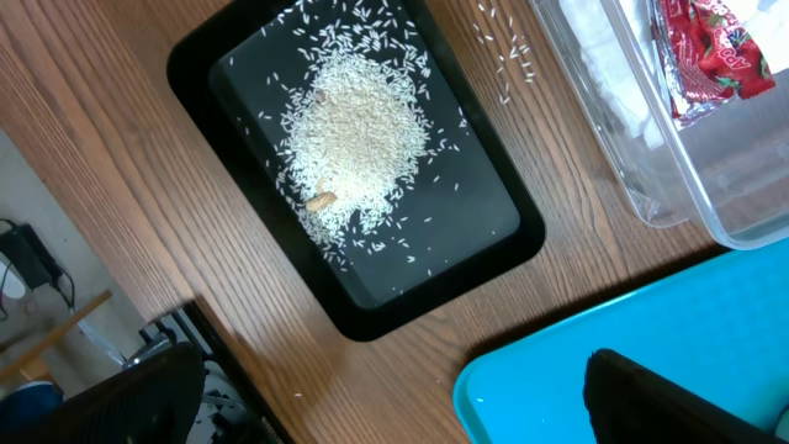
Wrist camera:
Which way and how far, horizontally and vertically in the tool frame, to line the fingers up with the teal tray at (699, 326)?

Right by 10.6 in, down by 6.5 in.

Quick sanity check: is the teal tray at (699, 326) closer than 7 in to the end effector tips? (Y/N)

N.

